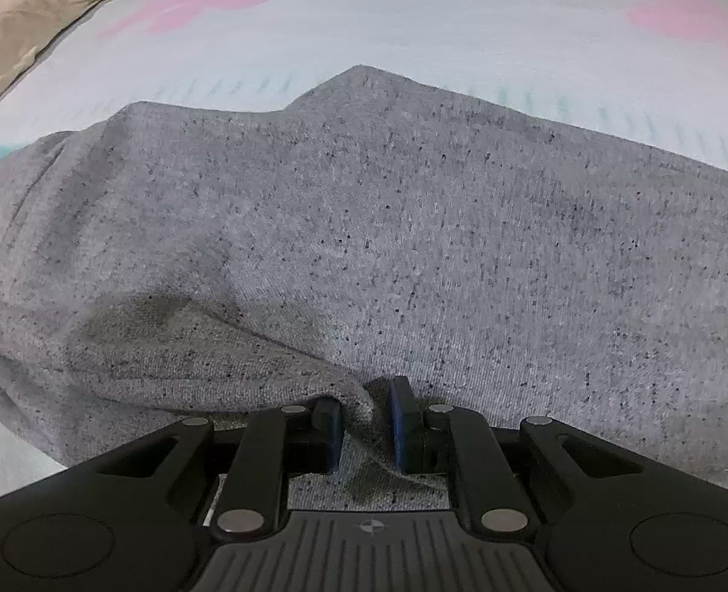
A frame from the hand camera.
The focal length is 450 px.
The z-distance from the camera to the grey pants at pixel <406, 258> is 6.3 inches.
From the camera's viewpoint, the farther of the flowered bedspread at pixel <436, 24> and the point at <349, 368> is the flowered bedspread at pixel <436, 24>.
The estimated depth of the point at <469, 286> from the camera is 6.1 inches.
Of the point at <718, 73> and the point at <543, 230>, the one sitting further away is the point at <718, 73>.
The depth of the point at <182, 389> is 5.4 inches.
